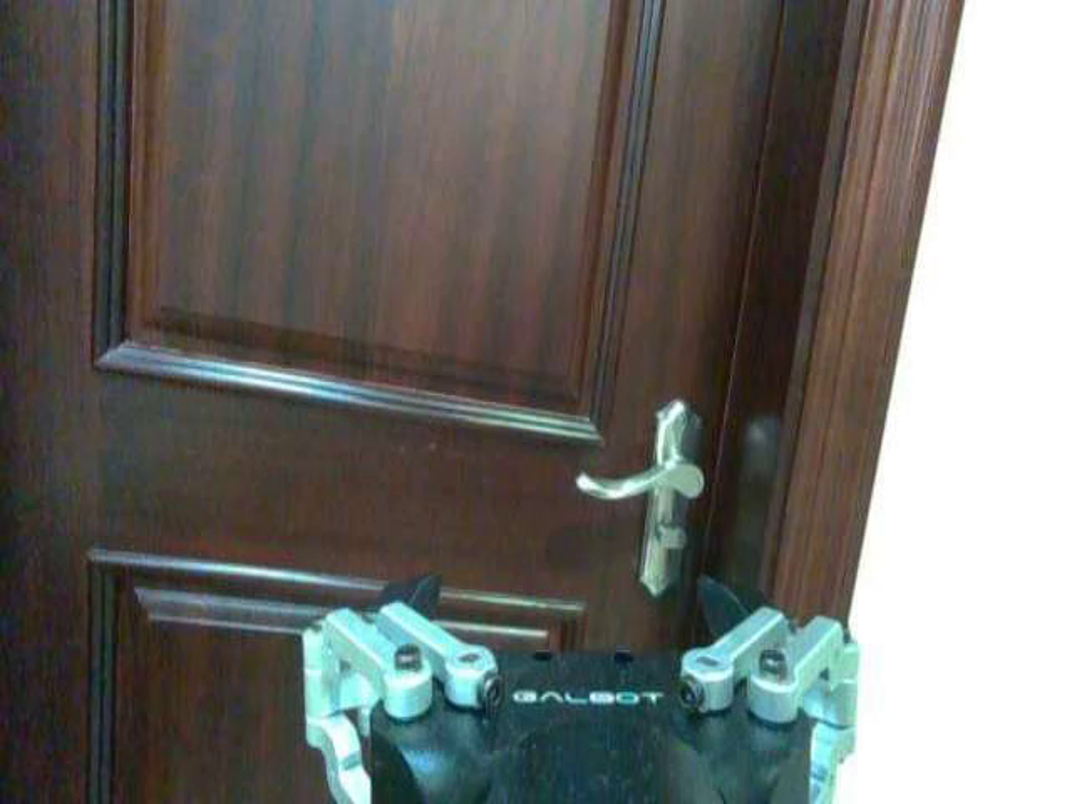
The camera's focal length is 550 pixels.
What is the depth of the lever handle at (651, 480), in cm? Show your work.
Physical size ≈ 11.4 cm
Endpoints: (576, 482), (702, 479)
Size in pixels = √((702 - 576)² + (482 - 479)²) = 126 px
Depth = focal length · physical size / size in pixels = 550 · 11.4 / 126 = 49.8 cm
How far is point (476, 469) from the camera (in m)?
0.504
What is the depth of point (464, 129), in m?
0.470
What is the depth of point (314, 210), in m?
0.461
